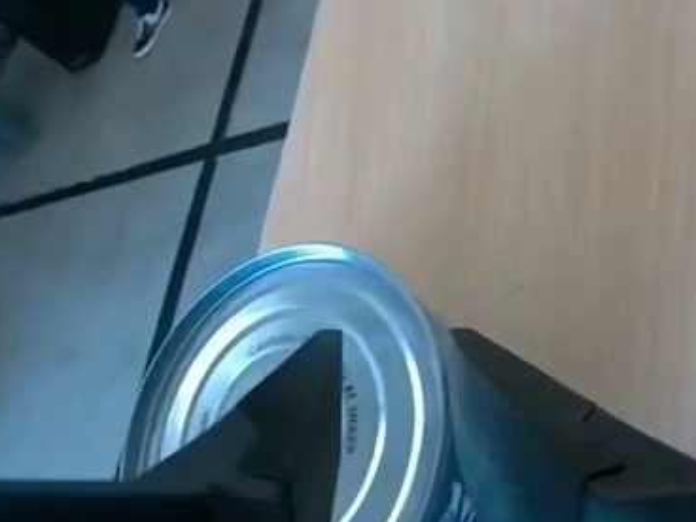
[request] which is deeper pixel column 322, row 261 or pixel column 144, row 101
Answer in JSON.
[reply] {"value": "pixel column 144, row 101"}
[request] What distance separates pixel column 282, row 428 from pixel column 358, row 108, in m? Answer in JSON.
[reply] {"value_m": 0.154}
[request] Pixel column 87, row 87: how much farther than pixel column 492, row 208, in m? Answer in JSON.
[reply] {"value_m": 2.769}
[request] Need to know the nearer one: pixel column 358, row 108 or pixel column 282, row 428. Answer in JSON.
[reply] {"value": "pixel column 282, row 428"}
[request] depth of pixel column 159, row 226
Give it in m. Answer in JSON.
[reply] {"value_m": 2.087}
